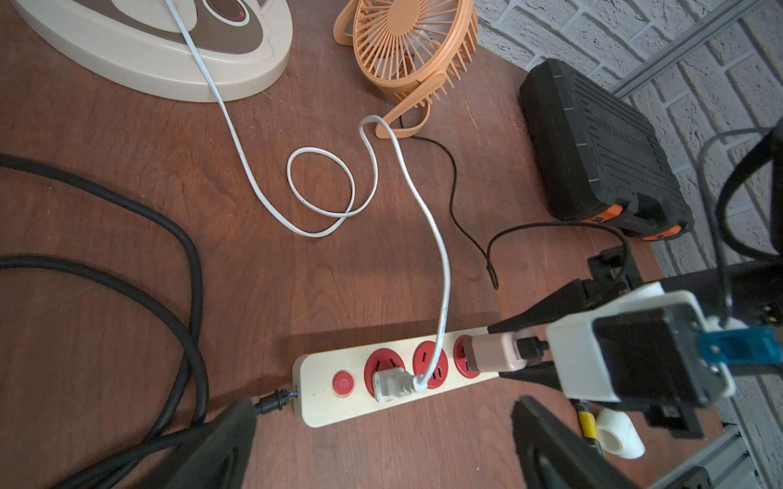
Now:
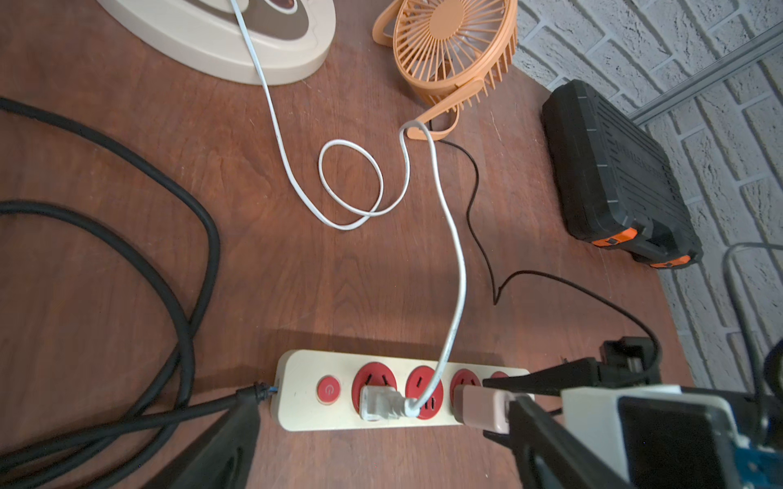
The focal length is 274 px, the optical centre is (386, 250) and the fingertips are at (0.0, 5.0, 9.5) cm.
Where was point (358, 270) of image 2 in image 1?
[333, 278]
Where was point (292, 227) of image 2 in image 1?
[261, 243]
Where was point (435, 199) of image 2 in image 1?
[410, 197]
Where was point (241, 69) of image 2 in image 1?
[195, 89]
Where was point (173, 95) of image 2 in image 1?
[127, 123]
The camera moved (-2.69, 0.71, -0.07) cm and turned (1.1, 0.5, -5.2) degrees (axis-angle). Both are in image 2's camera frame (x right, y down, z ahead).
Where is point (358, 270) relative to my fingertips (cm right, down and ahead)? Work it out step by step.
In image 1: (333, 278)
Lens distortion: small
With the camera's turn undone = (333, 278) rotated by (-1.1, -0.5, 5.2) degrees = (328, 278)
Parallax in x = 328 - 358 = -30 px
Pixels from centre = 328 - 386 = -58 px
Depth = (focal length * move right - pixels from centre * move ahead) / parallax = (274 * (-2.69) - (-58) * (-0.07)) / (-30) = (-737.06 - 4.06) / (-30) = -741.12 / (-30) = 24.7 cm
Right of the camera = (x - centre x) * depth / focal length = (358 - 386) * 24.7 / 274 = -2.5 cm
Down from the camera = (y - centre y) * depth / focal length = (270 - 250) * 24.7 / 274 = 1.8 cm
From the fingertips = (right, down, depth) - fingertips = (-2.5, 1.8, 24.7) - (0.0, 5.0, 9.5) = (-2.5, -3.2, 15.2) cm
Between the fingers? no
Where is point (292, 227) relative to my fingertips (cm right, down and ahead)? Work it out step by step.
In image 1: (261, 243)
Lens distortion: small
With the camera's turn undone = (261, 243) rotated by (-1.1, -0.5, 5.2) degrees = (259, 237)
Parallax in x = 259 - 292 = -33 px
Pixels from centre = 259 - 386 = -127 px
Depth = (focal length * move right - pixels from centre * move ahead) / parallax = (274 * (-2.69) - (-127) * (-0.07)) / (-33) = (-737.06 - 8.89) / (-33) = -745.95 / (-33) = 22.6 cm
Right of the camera = (x - centre x) * depth / focal length = (292 - 386) * 22.6 / 274 = -7.8 cm
Down from the camera = (y - centre y) * depth / focal length = (227 - 250) * 22.6 / 274 = -1.9 cm
From the fingertips = (right, down, depth) - fingertips = (-7.8, -1.9, 22.6) - (0.0, 5.0, 9.5) = (-7.8, -6.9, 13.1) cm
Between the fingers? no
